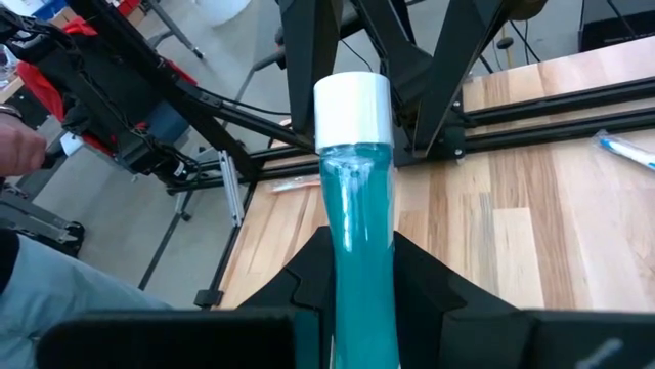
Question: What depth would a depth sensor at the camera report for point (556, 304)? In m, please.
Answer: It's 0.36 metres away.

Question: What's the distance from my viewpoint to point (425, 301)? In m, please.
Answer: 0.07 metres or so.

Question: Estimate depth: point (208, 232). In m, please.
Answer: That's 1.92 metres.

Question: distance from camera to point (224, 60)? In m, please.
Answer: I'd say 3.43 metres.

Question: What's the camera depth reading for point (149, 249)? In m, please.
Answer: 2.05 metres or so.

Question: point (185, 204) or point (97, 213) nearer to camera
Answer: Point (185, 204) is the nearer one.

